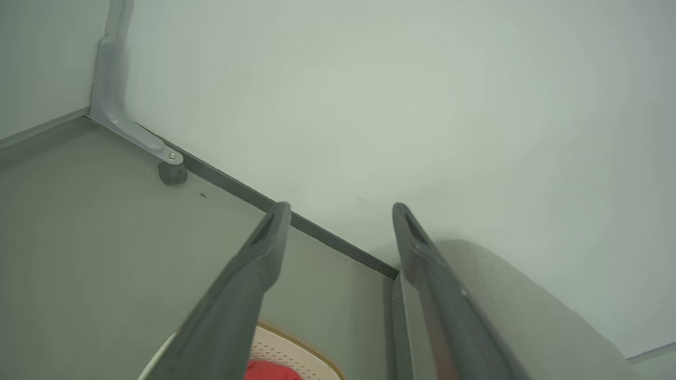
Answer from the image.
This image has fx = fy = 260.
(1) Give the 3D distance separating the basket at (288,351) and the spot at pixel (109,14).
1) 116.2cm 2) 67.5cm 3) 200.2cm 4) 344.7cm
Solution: 2)
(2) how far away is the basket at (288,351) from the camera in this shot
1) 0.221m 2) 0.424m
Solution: 2)
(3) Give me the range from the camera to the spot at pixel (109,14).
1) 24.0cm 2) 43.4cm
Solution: 2)
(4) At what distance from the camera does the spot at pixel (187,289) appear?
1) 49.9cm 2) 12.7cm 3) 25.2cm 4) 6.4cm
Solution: 1)
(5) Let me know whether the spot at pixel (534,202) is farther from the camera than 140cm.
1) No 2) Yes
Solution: 1)
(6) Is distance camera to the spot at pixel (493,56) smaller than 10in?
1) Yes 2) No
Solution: 2)
